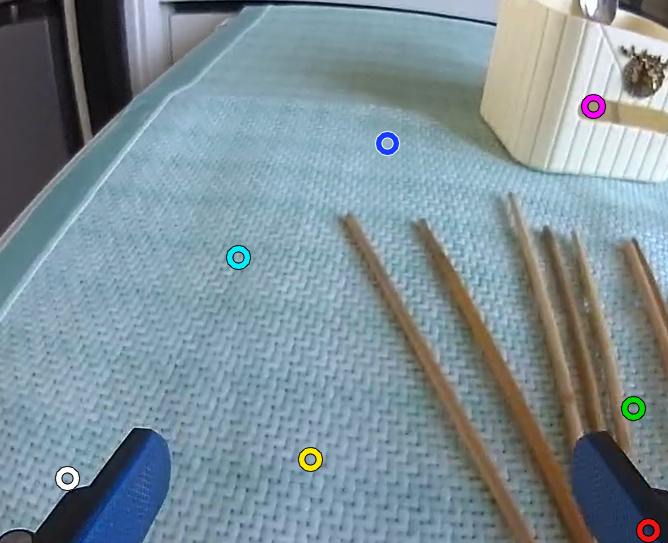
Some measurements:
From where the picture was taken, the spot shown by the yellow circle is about 18 cm away.
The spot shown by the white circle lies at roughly 17 cm from the camera.
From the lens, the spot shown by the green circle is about 20 cm away.
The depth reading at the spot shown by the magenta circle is 33 cm.
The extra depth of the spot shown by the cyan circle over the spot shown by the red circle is 21 cm.
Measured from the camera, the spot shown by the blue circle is 39 cm away.
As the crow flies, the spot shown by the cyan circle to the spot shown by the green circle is 21 cm.
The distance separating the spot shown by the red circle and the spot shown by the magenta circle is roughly 34 cm.
